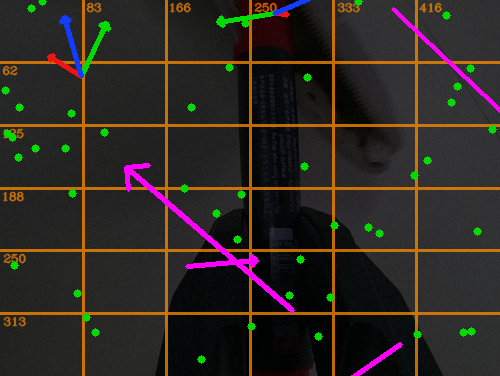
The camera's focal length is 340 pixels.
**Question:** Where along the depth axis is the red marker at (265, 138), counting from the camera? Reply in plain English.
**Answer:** I'd estimate 8.9 cm.

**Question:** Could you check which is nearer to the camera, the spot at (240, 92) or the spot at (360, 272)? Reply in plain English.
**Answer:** The spot at (360, 272) sits closer.

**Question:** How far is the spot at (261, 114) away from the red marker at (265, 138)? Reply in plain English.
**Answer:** Close to 0.7 cm.

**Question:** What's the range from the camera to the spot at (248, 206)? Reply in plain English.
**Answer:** It's about 8.6 cm away.

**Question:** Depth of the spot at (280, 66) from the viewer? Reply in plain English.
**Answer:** 9.4 cm or so.

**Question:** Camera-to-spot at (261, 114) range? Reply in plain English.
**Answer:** Roughly 9.1 cm from the viewpoint.

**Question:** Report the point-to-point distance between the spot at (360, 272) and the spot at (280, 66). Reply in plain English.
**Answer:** My estimate is 5.9 cm.

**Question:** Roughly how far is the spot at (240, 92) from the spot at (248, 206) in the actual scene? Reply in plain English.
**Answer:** Somewhere around 3.3 cm.

